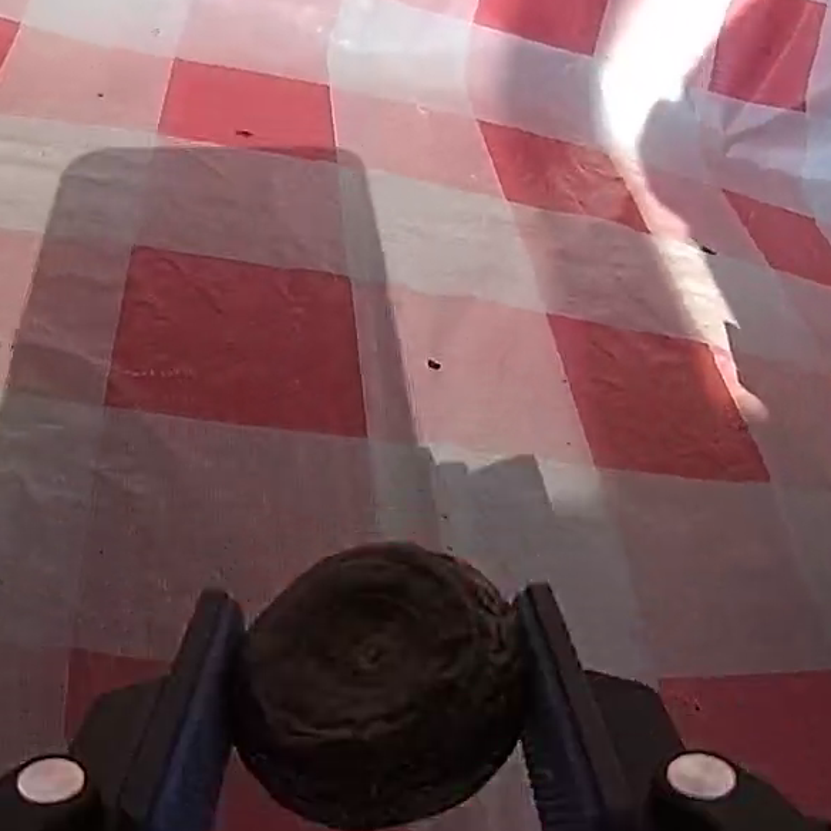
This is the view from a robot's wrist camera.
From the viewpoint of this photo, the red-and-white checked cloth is 292 millimetres away.
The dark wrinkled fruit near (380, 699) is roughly 35 millimetres across.
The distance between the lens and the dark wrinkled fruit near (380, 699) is 97 millimetres.
